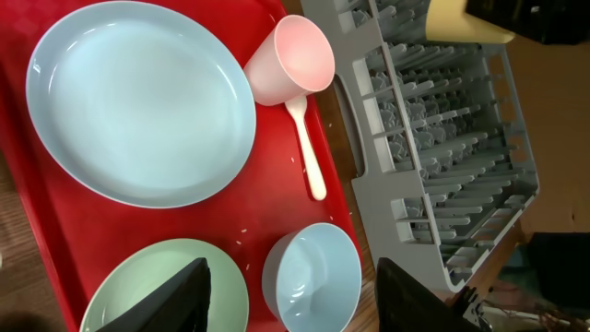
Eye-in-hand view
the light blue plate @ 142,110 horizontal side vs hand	left
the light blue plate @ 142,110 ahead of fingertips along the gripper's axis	192mm
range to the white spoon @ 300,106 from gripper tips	302mm
